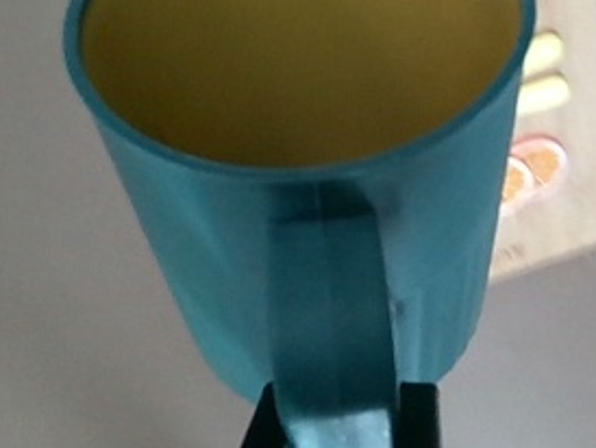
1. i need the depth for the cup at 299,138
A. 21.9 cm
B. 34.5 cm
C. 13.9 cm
A
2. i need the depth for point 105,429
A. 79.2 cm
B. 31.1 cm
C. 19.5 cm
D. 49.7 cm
A
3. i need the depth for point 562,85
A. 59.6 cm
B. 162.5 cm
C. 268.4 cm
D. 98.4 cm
A
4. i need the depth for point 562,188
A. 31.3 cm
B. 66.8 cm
B
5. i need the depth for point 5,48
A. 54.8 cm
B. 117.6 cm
A
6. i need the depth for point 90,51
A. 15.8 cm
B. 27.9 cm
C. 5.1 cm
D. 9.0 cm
A
